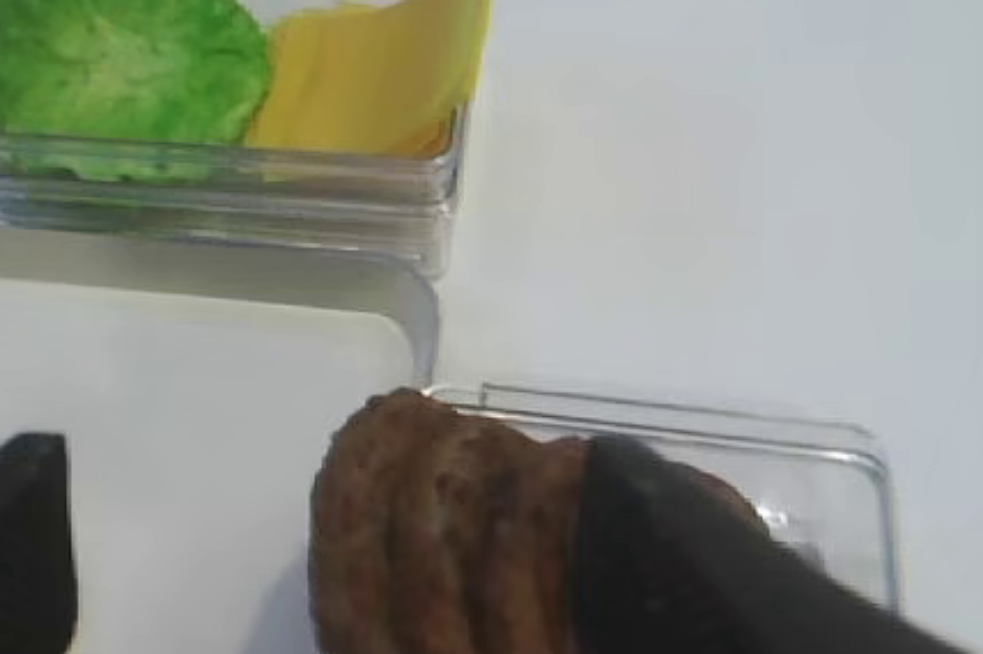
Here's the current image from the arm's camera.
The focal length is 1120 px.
### Would a move to the left bring the gripper in line with the bright green ruffled lettuce leaf?
A. Yes
B. No
A. Yes

### How far should I advance the hand so its fingertips are level with the bright green ruffled lettuce leaf?
A. 60.5 cm
B. 34.7 cm
B. 34.7 cm

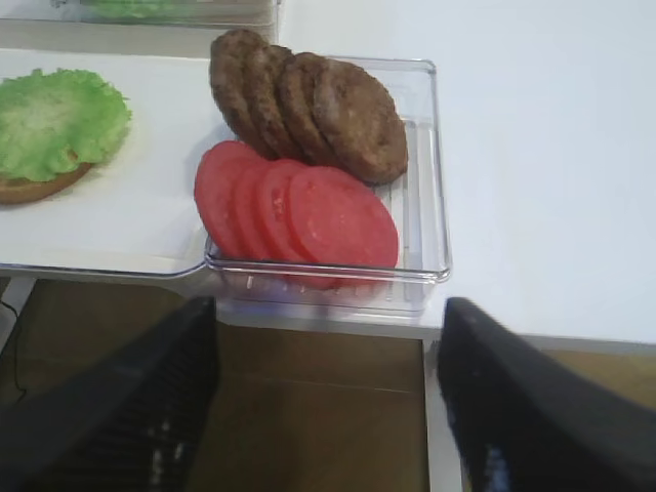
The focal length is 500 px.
### Would a move to the left bring the gripper in line with the bright green ruffled lettuce leaf near (65, 118)?
A. Yes
B. No
A. Yes

### How far should I advance the hand so its fingertips are level with the bright green ruffled lettuce leaf near (65, 118)?
A. 62.6 cm
B. 27.1 cm
C. 41.2 cm
B. 27.1 cm

